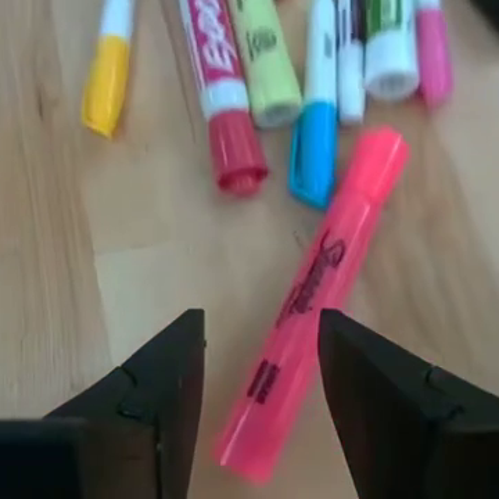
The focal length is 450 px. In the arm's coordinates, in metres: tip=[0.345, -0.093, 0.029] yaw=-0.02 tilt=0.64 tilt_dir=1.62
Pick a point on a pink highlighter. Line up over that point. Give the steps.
Pink highlighter: pixel (283, 374)
Spot straight below the gripper: (261, 343)
Gap right in the picture ≈ 0.005 m
Gap up in the picture ≈ -0.009 m
Picture right, in the arm's axes = (cos(yaw), sin(yaw)) = (cos(-0.02), sin(-0.02)) = (1.000, -0.020)
Picture up, in the arm's axes = (-sin(yaw), cos(yaw)) = (0.020, 1.000)
Move = gap right * picture right + gap up * picture up = 0.005 * (1.000, -0.020) + (-0.009) * (0.020, 1.000) = (0.005, -0.009) m
New position = tip + move = (0.345, -0.093) + (0.005, -0.009) = (0.350, -0.102) m
Distance to move = sqrt(0.005^2 + (-0.009)^2) = 0.010 m
Lined up before moving (within 0.02 m)? 0.010 < 0.02, so yes
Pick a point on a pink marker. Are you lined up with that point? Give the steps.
Pink marker: pixel (234, 144)
Spot straight below the gripper: (261, 343)
Gap right in the picture ≈ -0.008 m
Gap up in the picture ≈ 0.065 m
Picture right, in the arm's axes = (cos(yaw), sin(yaw)) = (cos(-0.02), sin(-0.02)) = (1.000, -0.020)
Picture up, in the arm's axes = (-sin(yaw), cos(yaw)) = (0.020, 1.000)
Move = gap right * picture right + gap up * picture up = -0.008 * (1.000, -0.020) + 0.065 * (0.020, 1.000) = (-0.007, 0.065) m
New position = tip + move = (0.345, -0.093) + (-0.007, 0.065) = (0.338, -0.028) m
Distance to move = sqrt((-0.007)^2 + 0.065^2) = 0.065 m
Lined up (within 0.02 m)? 0.065 >= 0.02, so no
